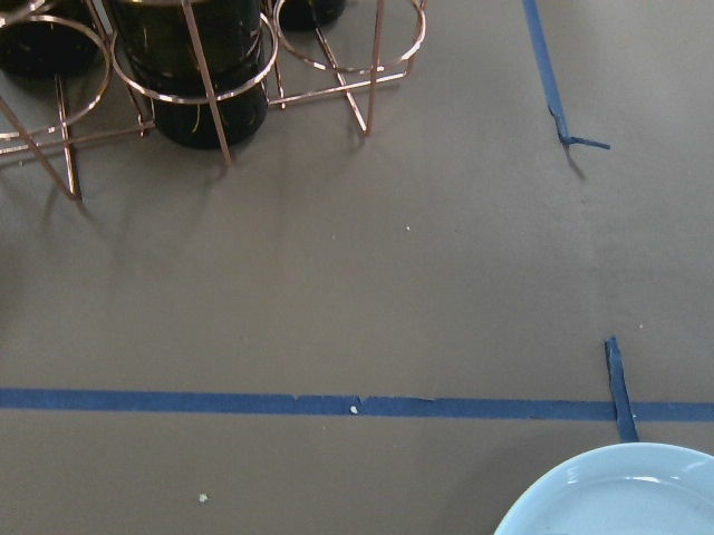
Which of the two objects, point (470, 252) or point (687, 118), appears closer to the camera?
point (470, 252)

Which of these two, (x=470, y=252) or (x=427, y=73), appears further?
(x=427, y=73)

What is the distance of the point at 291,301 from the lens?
276mm

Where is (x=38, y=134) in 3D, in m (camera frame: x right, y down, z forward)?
(-0.190, -0.081, 0.308)

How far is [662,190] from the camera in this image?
33.1 centimetres

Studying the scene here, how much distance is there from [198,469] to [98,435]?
0.049 meters

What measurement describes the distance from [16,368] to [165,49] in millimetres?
169

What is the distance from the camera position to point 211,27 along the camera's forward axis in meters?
0.240

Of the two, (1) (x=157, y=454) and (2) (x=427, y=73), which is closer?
(1) (x=157, y=454)

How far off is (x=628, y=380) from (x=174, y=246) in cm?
25.3

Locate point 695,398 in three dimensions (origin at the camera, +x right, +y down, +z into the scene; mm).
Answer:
(177, 67, 270)

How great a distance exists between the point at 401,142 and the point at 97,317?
8.00 inches

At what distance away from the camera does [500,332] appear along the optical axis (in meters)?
0.278

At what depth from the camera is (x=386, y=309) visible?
279 mm

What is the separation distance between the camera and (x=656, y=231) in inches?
12.45

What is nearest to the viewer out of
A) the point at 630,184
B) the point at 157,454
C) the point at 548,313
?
the point at 157,454

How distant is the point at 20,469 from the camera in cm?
23.0

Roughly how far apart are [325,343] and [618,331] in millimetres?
161

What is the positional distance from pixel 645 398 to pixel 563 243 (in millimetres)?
95

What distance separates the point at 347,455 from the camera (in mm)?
244

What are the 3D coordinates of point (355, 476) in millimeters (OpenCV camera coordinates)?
(-1, 95, 240)

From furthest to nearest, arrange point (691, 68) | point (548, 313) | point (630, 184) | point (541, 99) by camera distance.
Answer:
point (691, 68) > point (541, 99) > point (630, 184) > point (548, 313)

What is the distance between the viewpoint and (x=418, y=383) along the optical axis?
0.859ft
